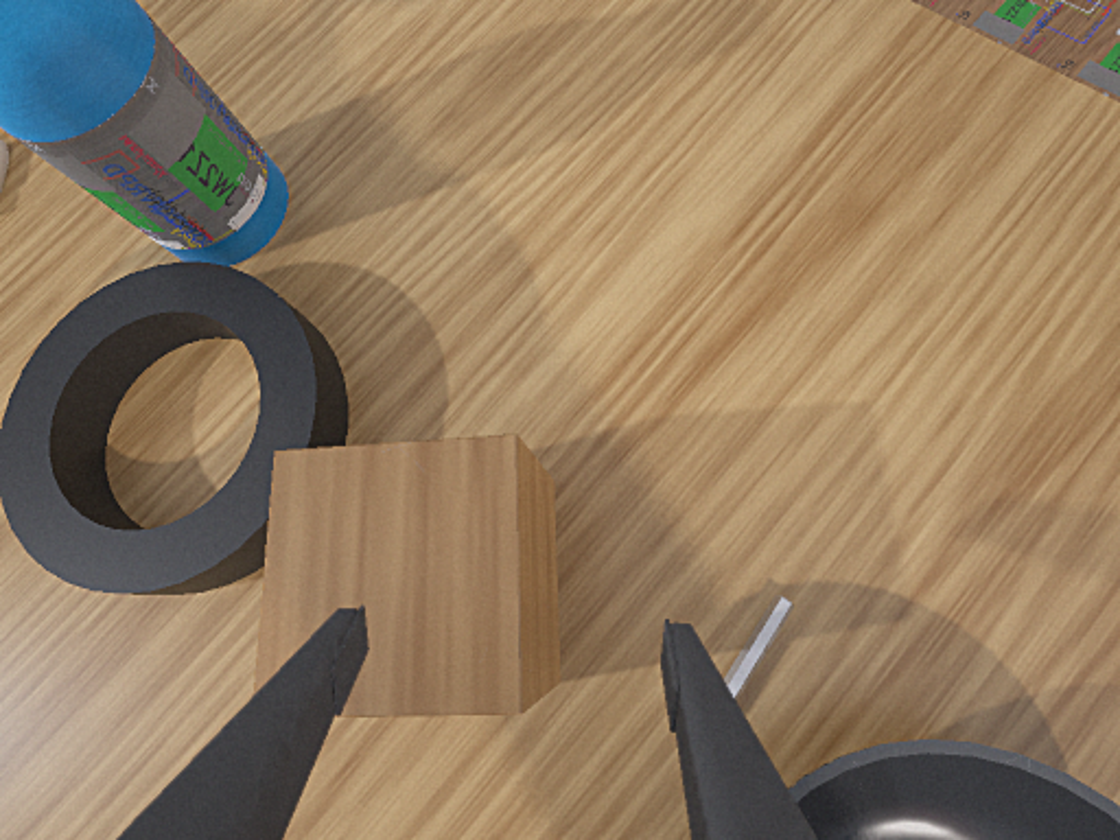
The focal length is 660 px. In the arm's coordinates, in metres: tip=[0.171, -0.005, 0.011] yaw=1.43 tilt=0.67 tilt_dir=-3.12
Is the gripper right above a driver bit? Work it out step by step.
Driver bit: pixel (757, 646)
Spot straight below the gripper: (570, 622)
Offset right in the picture ≈ 0.056 m
Offset up in the picture ≈ -0.003 m
Picture right, in the arm's axes = (cos(yaw), sin(yaw)) = (cos(1.43), sin(1.43)) = (0.140, 0.990)
Picture up, in the arm's axes = (-sin(yaw), cos(yaw)) = (-0.990, 0.140)
Move = offset right * picture right + offset up * picture up = 0.056 * (0.140, 0.990) + (-0.003) * (-0.990, 0.140) = (0.011, 0.055) m
Goal = tip + move = (0.171, -0.005) + (0.011, 0.055) = (0.182, 0.050) m
Distance to move = sqrt(0.011^2 + 0.055^2) = 0.056 m
Lined up (within 0.02 m)? 0.056 >= 0.02, so no
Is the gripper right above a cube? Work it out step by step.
Cube: pixel (418, 572)
Spot straight below the gripper: (570, 622)
Offset right in the picture ≈ -0.028 m
Offset up in the picture ≈ 0.011 m
Picture right, in the arm's axes = (cos(yaw), sin(yaw)) = (cos(1.43), sin(1.43)) = (0.140, 0.990)
Picture up, in the arm's axes = (-sin(yaw), cos(yaw)) = (-0.990, 0.140)
Move = offset right * picture right + offset up * picture up = -0.028 * (0.140, 0.990) + 0.011 * (-0.990, 0.140) = (-0.015, -0.026) m
Goal = tip + move = (0.171, -0.005) + (-0.015, -0.026) = (0.156, -0.031) m
Distance to move = sqrt((-0.015)^2 + (-0.026)^2) = 0.030 m
Lined up (within 0.02 m)? 0.030 >= 0.02, so no
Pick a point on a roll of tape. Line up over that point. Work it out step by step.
Roll of tape: pixel (88, 397)
Spot straight below the gripper: (570, 622)
Offset right in the picture ≈ -0.177 m
Offset up in the picture ≈ 0.070 m
Picture right, in the arm's axes = (cos(yaw), sin(yaw)) = (cos(1.43), sin(1.43)) = (0.140, 0.990)
Picture up, in the arm's axes = (-sin(yaw), cos(yaw)) = (-0.990, 0.140)
Move = offset right * picture right + offset up * picture up = -0.177 * (0.140, 0.990) + 0.070 * (-0.990, 0.140) = (-0.094, -0.165) m
Goal = tip + move = (0.171, -0.005) + (-0.094, -0.165) = (0.077, -0.170) m
Distance to move = sqrt((-0.094)^2 + (-0.165)^2) = 0.190 m
Already lined up (within 0.02 m)? 0.190 >= 0.02, so no
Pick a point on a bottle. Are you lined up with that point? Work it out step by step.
Bottle: pixel (136, 127)
Spot straight below the gripper: (570, 622)
Offset right in the picture ≈ -0.128 m
Offset up in the picture ≈ 0.136 m
Picture right, in the arm's axes = (cos(yaw), sin(yaw)) = (cos(1.43), sin(1.43)) = (0.140, 0.990)
Picture up, in the arm's axes = (-sin(yaw), cos(yaw)) = (-0.990, 0.140)
Move = offset right * picture right + offset up * picture up = -0.128 * (0.140, 0.990) + 0.136 * (-0.990, 0.140) = (-0.153, -0.108) m
Goal = tip + move = (0.171, -0.005) + (-0.153, -0.108) = (0.018, -0.113) m
Distance to move = sqrt((-0.153)^2 + (-0.108)^2) = 0.187 m
Lined up (within 0.02 m)? 0.187 >= 0.02, so no
